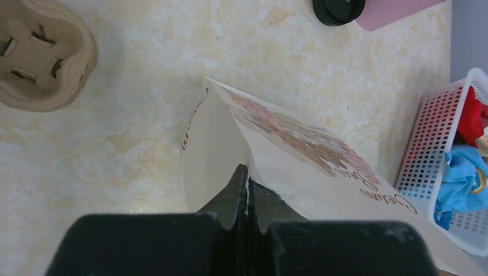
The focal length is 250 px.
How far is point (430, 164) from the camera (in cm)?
49.0
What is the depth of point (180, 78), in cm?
35.3
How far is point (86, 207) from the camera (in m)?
0.307
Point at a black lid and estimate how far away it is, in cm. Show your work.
Location: (336, 11)
Endpoints: (315, 12), (361, 12)
Span in pixels = 361 − 315 = 46 px
Real span ≈ 8.5 cm
Distance from the camera = focal length × real span / span in pixels = 250 × 8.5 / 46 = 46.2 cm
